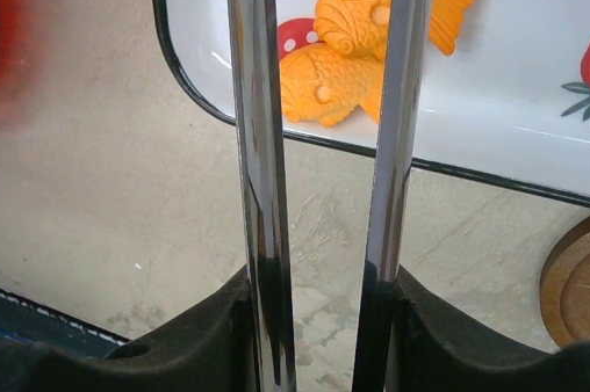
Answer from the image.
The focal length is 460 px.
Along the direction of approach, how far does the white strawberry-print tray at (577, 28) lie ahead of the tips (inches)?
about 3.0 in
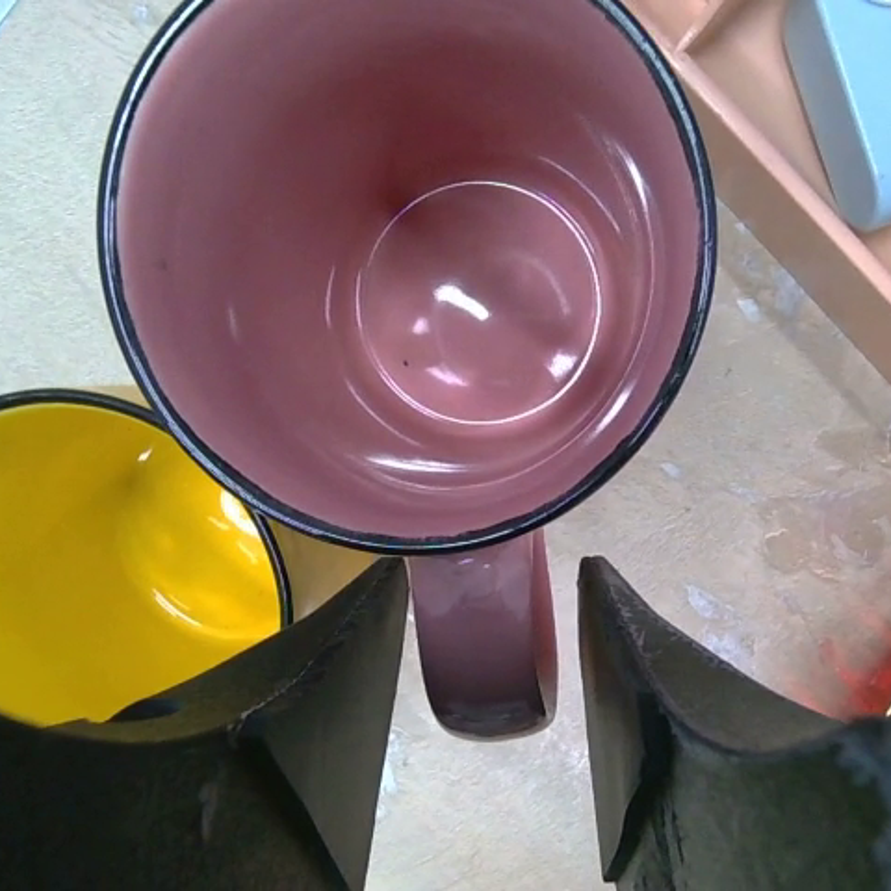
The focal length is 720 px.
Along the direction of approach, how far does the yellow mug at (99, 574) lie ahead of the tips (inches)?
about 1.2 in
